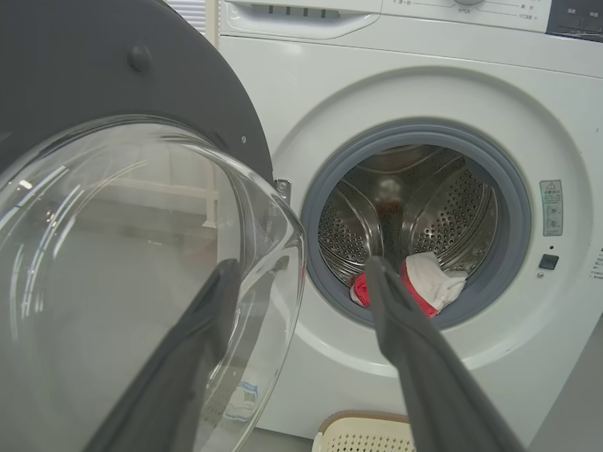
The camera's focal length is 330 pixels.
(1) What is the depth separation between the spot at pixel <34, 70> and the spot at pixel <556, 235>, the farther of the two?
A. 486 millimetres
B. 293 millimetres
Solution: B
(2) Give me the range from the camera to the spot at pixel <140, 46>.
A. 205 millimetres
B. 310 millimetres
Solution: A
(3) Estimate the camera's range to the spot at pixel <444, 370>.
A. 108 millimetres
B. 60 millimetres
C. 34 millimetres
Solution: B
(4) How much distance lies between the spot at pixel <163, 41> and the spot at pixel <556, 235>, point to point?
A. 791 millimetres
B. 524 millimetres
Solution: B
